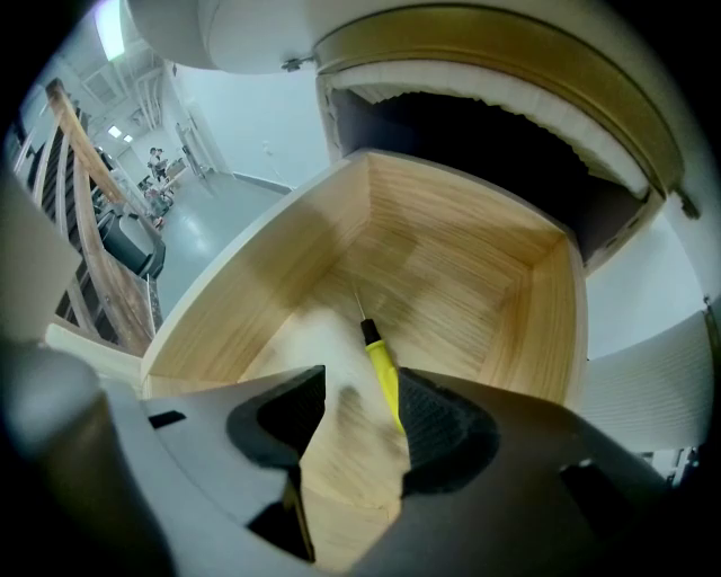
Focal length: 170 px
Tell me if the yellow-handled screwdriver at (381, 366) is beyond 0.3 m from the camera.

Nope

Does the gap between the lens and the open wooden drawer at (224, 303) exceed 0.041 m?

Yep

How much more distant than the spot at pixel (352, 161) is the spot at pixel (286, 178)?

0.967 m

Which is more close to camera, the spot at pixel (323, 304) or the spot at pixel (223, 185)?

The spot at pixel (323, 304)

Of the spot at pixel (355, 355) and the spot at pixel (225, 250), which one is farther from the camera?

The spot at pixel (355, 355)

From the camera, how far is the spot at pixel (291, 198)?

0.115 m

